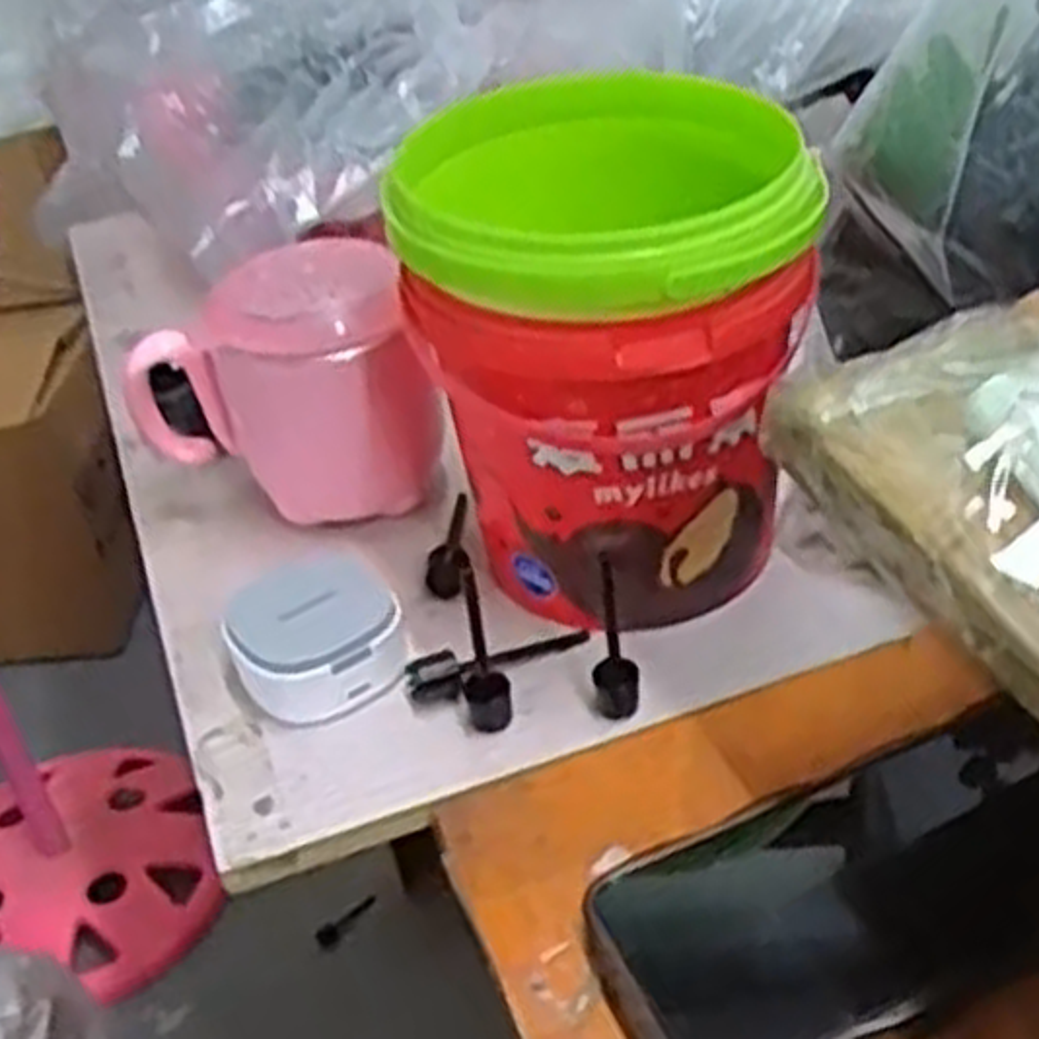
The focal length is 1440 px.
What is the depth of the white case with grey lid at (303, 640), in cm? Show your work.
Endpoints: (222, 638), (405, 638)
Real span ~ 6.1 cm
Span in pixels = 405 - 222 = 183 px
Distance from the camera = focal length * real span / span in pixels = 1440 * 6.1 / 183 = 48.0 cm
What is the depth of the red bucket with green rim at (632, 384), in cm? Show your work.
Endpoints: (594, 71), (594, 629)
Real span ~ 19.0 cm
Span in pixels = 629 - 71 = 558 px
Distance from the camera = focal length * real span / span in pixels = 1440 * 19.0 / 558 = 49.0 cm
